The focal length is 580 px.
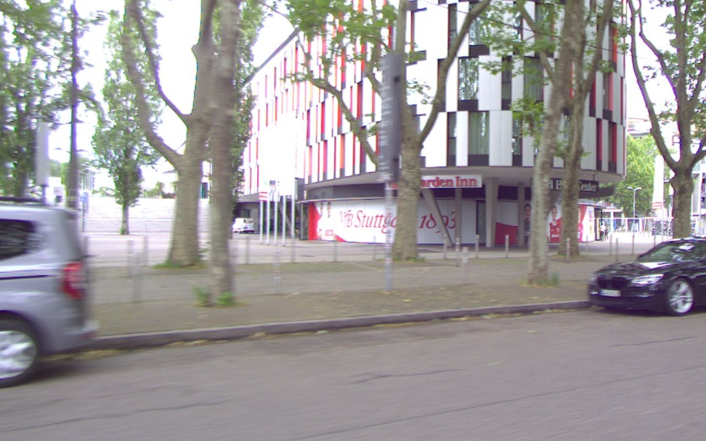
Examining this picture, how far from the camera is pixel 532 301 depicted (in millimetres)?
11130

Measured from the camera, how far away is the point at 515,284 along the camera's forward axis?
42.1ft

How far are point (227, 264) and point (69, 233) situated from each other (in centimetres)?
416

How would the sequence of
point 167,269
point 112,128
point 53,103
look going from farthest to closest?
point 112,128, point 53,103, point 167,269

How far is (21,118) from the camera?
1473 inches

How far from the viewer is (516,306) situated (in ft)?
35.9

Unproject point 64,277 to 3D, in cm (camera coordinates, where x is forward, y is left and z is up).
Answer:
(640, 291, -56)

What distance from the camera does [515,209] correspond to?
39109mm

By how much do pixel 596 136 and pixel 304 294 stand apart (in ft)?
89.7

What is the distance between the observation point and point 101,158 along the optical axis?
209 ft

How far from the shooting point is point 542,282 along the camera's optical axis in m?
12.9

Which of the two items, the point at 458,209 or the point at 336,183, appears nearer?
the point at 458,209

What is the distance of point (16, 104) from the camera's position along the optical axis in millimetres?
36688

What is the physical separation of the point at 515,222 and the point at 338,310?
119 ft

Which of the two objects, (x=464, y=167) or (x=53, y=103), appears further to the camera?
(x=53, y=103)

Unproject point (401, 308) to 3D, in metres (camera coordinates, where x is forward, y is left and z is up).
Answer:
(10.07, -0.86, -1.48)

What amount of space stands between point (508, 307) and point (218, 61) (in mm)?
6752

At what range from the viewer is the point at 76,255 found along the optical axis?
21.6 ft

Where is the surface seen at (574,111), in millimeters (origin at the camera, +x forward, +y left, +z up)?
(20605, -8306, 3920)

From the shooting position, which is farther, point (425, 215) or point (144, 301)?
point (425, 215)

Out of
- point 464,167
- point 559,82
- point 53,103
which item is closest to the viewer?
point 559,82

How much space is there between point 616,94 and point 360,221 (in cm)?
2027

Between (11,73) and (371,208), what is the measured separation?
22.9m
